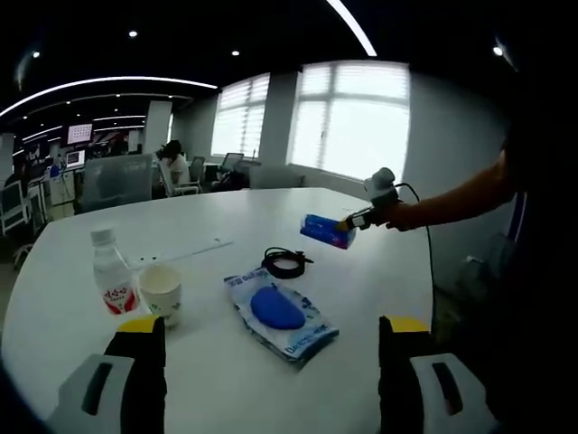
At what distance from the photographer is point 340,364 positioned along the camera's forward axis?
0.713 feet

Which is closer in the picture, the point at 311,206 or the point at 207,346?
the point at 207,346

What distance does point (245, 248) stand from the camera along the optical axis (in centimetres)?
50.1

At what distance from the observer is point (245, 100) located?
308.9 cm

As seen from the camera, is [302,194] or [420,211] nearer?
[420,211]

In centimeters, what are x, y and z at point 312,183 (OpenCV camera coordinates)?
(42.3, -59.0, 257.0)

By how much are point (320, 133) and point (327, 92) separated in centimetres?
61.1

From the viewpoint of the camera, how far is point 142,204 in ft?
2.394

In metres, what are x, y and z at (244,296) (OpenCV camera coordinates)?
(-0.069, 0.126, 0.327)

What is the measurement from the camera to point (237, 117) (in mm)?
3359

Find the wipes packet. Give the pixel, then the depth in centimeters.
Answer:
[310, 337], 25.2 centimeters

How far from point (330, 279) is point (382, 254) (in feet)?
0.816

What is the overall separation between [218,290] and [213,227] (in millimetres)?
299

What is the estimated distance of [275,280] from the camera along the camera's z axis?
37.2 cm

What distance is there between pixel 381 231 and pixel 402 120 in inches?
66.69

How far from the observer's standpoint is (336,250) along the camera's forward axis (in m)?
0.537

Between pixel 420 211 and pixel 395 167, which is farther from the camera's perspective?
pixel 395 167

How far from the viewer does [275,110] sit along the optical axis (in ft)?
8.617
